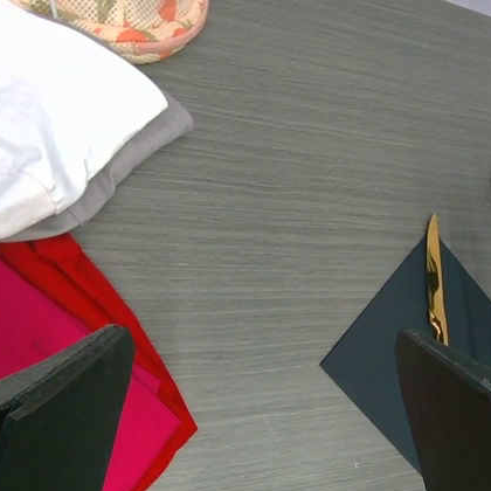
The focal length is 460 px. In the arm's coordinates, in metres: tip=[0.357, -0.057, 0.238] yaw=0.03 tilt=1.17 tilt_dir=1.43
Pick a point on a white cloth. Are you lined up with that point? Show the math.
White cloth: pixel (16, 105)
Where the gripper would land if it went straight down: (159, 374)
Gap right in the picture ≈ -0.111 m
Gap up in the picture ≈ 0.173 m
Picture right, in the arm's axes = (cos(yaw), sin(yaw)) = (cos(0.03), sin(0.03)) = (1.000, 0.030)
Picture up, in the arm's axes = (-sin(yaw), cos(yaw)) = (-0.030, 1.000)
Move = gap right · picture right + gap up · picture up = -0.111 · (1.000, 0.030) + 0.173 · (-0.030, 1.000) = (-0.116, 0.170) m
Target = tip + move = (0.357, -0.057) + (-0.116, 0.170) = (0.241, 0.113) m
Distance to move = √((-0.116)² + 0.170²) = 0.206 m
Lined up (within 0.02 m)? 0.206 ≥ 0.02, so no
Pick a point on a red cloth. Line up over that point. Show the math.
Red cloth: pixel (53, 263)
Where the gripper would land if it went straight down: (159, 374)
Gap right in the picture ≈ -0.078 m
Gap up in the picture ≈ 0.073 m
Picture right, in the arm's axes = (cos(yaw), sin(yaw)) = (cos(0.03), sin(0.03)) = (1.000, 0.030)
Picture up, in the arm's axes = (-sin(yaw), cos(yaw)) = (-0.030, 1.000)
Move = gap right · picture right + gap up · picture up = -0.078 · (1.000, 0.030) + 0.073 · (-0.030, 1.000) = (-0.080, 0.071) m
Target = tip + move = (0.357, -0.057) + (-0.080, 0.071) = (0.277, 0.014) m
Distance to move = √((-0.080)² + 0.071²) = 0.107 m
Lined up before the move (within 0.02 m)? 0.107 ≥ 0.02, so no
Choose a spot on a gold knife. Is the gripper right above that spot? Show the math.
Gold knife: pixel (434, 277)
Where the gripper would land if it went straight down: (159, 374)
Gap right in the picture ≈ 0.269 m
Gap up in the picture ≈ 0.102 m
Picture right, in the arm's axes = (cos(yaw), sin(yaw)) = (cos(0.03), sin(0.03)) = (1.000, 0.030)
Picture up, in the arm's axes = (-sin(yaw), cos(yaw)) = (-0.030, 1.000)
Move = gap right · picture right + gap up · picture up = 0.269 · (1.000, 0.030) + 0.102 · (-0.030, 1.000) = (0.266, 0.110) m
Target = tip + move = (0.357, -0.057) + (0.266, 0.110) = (0.623, 0.053) m
Distance to move = √(0.266² + 0.110²) = 0.288 m
Lined up (within 0.02 m)? 0.288 ≥ 0.02, so no
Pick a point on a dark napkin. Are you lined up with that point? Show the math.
Dark napkin: pixel (359, 362)
Where the gripper would land if it went straight down: (159, 374)
Gap right in the picture ≈ 0.182 m
Gap up in the picture ≈ 0.015 m
Picture right, in the arm's axes = (cos(yaw), sin(yaw)) = (cos(0.03), sin(0.03)) = (1.000, 0.030)
Picture up, in the arm's axes = (-sin(yaw), cos(yaw)) = (-0.030, 1.000)
Move = gap right · picture right + gap up · picture up = 0.182 · (1.000, 0.030) + 0.015 · (-0.030, 1.000) = (0.182, 0.020) m
Target = tip + move = (0.357, -0.057) + (0.182, 0.020) = (0.539, -0.037) m
Distance to move = √(0.182² + 0.020²) = 0.183 m
Lined up (within 0.02 m)? 0.183 ≥ 0.02, so no
